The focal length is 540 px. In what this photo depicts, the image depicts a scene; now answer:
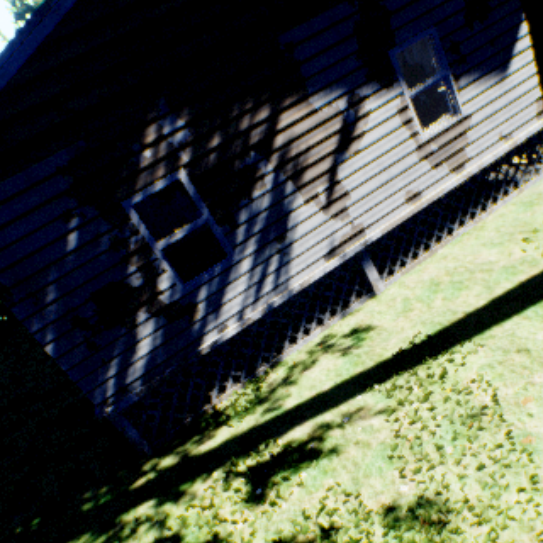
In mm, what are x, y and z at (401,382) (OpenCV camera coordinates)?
(1810, 1550, 7196)

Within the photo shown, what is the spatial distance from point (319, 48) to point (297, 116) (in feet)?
3.56

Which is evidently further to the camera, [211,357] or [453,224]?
[453,224]

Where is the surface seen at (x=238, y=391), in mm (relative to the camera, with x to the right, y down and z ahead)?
(-537, 2146, 9561)

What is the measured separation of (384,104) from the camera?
9.64m

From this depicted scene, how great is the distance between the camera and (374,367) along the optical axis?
7917 mm

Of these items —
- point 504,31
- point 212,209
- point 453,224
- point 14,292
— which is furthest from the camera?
point 453,224

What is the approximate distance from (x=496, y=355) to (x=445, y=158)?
475 centimetres

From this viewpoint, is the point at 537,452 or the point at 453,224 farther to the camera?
the point at 453,224

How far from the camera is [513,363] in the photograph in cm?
628

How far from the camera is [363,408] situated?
7130 millimetres

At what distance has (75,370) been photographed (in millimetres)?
8661

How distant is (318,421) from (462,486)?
2.73 m

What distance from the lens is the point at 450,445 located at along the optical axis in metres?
5.62

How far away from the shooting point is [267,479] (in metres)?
6.87

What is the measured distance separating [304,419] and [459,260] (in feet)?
14.0

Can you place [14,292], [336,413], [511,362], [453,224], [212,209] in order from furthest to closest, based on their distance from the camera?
[453,224] > [212,209] > [14,292] > [336,413] > [511,362]

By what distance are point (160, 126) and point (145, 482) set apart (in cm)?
534

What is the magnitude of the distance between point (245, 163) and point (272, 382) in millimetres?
3565

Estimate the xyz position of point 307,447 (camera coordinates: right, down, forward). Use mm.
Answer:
(501, 2367, 7021)

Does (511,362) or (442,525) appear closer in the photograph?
(442,525)

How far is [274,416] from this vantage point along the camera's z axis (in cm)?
818

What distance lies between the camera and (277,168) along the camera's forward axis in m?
9.21
